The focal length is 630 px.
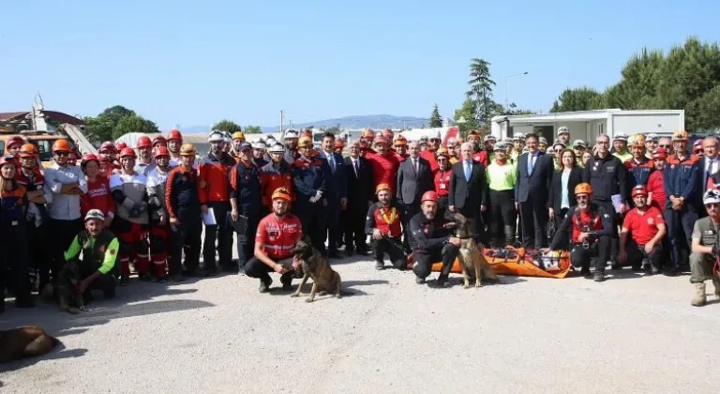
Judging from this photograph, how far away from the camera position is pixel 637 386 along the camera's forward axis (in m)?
4.43

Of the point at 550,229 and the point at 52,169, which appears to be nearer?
the point at 52,169

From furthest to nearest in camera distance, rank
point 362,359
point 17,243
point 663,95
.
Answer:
point 663,95 > point 17,243 > point 362,359

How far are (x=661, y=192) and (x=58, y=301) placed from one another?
7.72 m

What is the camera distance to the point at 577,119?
25.2m

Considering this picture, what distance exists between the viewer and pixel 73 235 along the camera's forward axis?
7746mm

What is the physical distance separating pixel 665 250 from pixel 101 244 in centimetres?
706

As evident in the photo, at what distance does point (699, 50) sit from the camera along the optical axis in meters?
36.7

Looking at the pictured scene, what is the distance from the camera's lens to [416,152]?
943 centimetres

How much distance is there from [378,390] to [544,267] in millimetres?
4353

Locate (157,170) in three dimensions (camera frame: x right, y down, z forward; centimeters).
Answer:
(-272, -36, 844)

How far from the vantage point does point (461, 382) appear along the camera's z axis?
460cm

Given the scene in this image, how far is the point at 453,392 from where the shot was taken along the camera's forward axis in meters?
4.41

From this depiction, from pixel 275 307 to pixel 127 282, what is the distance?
2.49 m

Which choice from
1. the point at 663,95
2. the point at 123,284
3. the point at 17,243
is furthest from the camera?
the point at 663,95

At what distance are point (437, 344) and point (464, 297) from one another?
1.77m

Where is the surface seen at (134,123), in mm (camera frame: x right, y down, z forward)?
(-20862, -6809, 58188)

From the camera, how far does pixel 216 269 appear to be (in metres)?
8.81

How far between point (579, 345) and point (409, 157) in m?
4.97

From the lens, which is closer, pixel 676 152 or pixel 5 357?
pixel 5 357

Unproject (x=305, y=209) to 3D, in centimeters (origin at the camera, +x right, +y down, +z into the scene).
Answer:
(-79, 18, 907)

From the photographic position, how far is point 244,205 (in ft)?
28.0
